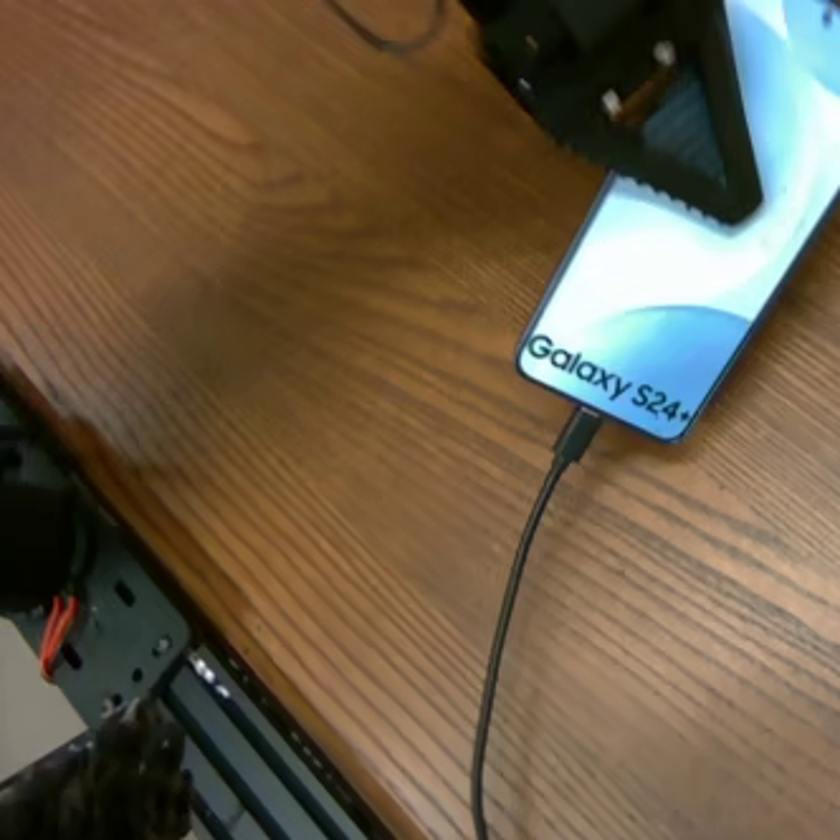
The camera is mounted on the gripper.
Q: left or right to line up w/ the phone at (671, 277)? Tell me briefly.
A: The phone at (671, 277)? right.
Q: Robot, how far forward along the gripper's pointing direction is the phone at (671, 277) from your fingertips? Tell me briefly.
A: Around 21.9 cm forward.
